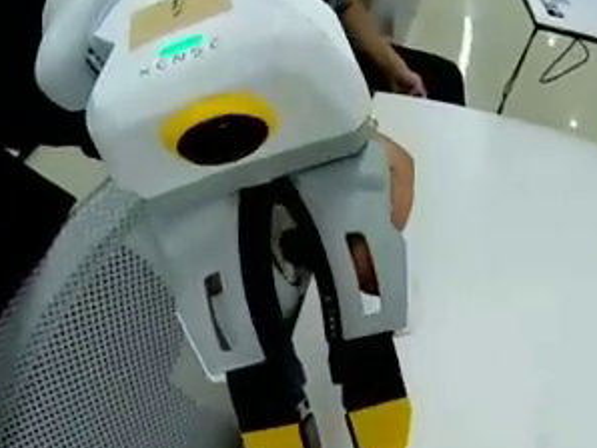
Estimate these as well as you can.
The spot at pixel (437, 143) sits 42.8cm from the camera.
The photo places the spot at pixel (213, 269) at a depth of 14.0cm.
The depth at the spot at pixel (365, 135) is 12.8cm.
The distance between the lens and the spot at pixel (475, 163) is 40.6cm.
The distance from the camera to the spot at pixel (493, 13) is 232.9cm.
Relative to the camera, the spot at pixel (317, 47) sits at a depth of 8.7cm.
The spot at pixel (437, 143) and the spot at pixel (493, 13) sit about 257.4cm from each other.
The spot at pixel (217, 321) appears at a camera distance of 13.9cm.
